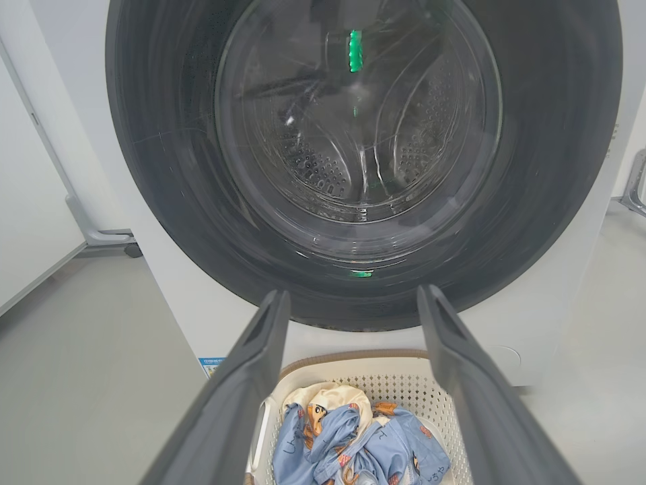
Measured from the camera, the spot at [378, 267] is 414 millimetres away.
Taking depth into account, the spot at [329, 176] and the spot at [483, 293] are 242 millimetres apart.
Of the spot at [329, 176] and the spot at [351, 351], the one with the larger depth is the spot at [351, 351].
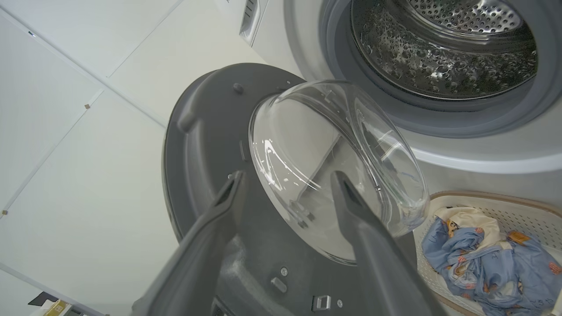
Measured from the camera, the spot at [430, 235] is 518 millimetres away.
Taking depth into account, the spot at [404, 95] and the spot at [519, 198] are 282 millimetres apart.
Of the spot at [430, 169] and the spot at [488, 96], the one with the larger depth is the spot at [430, 169].
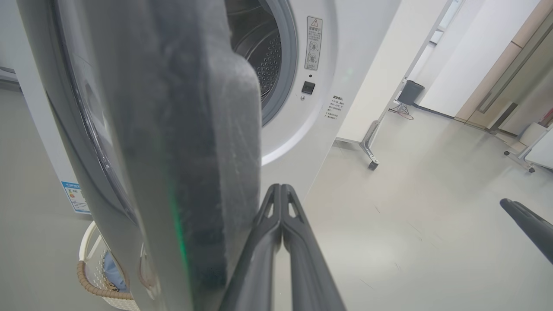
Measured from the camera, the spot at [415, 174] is 1335 millimetres away.
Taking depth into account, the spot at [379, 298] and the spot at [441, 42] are 3438 millimetres apart.
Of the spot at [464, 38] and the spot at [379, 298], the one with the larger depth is the spot at [464, 38].
